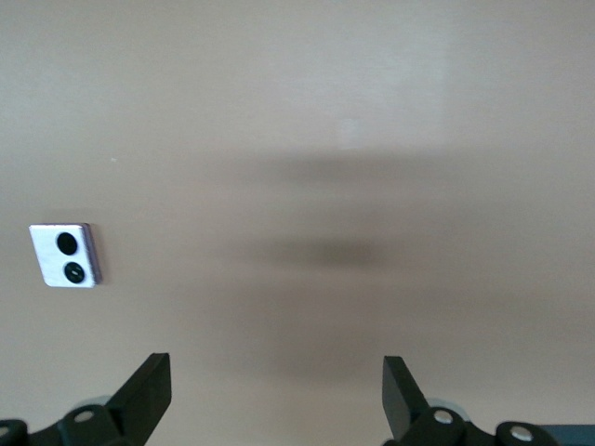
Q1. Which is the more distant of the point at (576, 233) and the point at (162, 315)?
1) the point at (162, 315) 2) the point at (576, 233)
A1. 1) the point at (162, 315)

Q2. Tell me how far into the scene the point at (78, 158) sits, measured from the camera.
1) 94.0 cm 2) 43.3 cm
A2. 2) 43.3 cm

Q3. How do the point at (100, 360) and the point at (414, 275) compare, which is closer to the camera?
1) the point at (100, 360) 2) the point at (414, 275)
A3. 2) the point at (414, 275)

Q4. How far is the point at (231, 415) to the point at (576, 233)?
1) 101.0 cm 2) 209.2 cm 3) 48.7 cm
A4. 3) 48.7 cm

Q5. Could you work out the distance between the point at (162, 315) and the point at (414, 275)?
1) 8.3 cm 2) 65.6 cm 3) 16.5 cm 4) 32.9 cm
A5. 4) 32.9 cm

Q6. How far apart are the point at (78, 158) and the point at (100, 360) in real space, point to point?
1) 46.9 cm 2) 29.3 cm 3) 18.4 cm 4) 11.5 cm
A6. 2) 29.3 cm

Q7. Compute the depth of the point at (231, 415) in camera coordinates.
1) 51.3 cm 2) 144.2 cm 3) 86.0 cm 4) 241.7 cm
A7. 1) 51.3 cm

